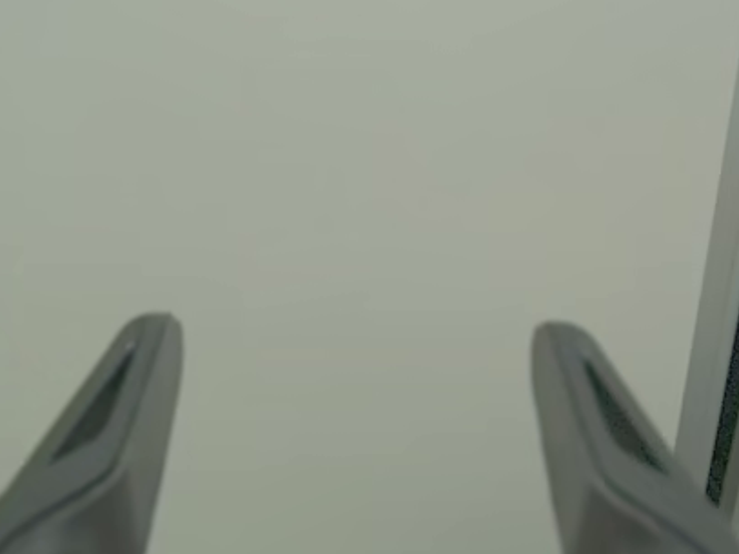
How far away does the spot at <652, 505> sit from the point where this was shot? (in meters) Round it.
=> 0.08 meters.
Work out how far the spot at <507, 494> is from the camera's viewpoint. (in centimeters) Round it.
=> 66 centimeters.
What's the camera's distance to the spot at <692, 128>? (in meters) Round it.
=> 0.58 meters.
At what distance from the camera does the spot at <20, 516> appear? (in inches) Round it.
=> 3 inches.
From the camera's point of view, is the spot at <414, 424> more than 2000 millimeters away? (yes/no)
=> No.
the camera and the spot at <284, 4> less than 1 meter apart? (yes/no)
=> Yes.
